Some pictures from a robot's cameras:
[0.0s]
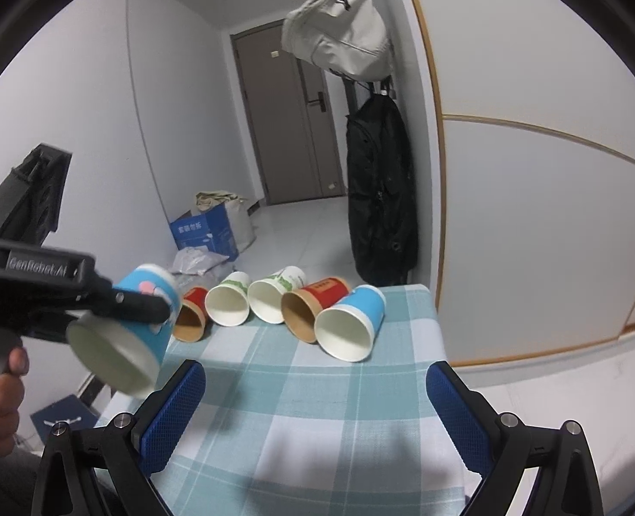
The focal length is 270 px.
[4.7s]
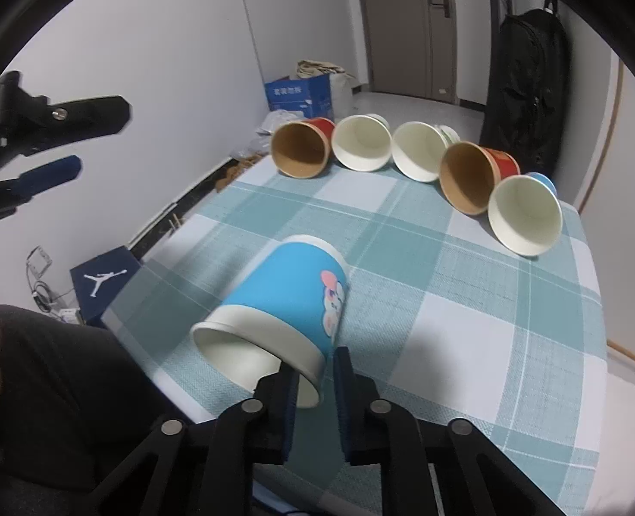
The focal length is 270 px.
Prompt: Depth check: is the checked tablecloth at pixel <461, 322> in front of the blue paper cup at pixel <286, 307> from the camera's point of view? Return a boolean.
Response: False

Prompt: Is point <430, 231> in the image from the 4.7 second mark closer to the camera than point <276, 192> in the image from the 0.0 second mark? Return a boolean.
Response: True

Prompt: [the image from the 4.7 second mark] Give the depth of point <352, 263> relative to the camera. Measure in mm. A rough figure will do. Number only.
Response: 207

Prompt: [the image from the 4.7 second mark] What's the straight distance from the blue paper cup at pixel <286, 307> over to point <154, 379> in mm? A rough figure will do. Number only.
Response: 131

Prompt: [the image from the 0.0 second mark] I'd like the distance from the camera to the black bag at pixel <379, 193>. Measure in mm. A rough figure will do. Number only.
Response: 537

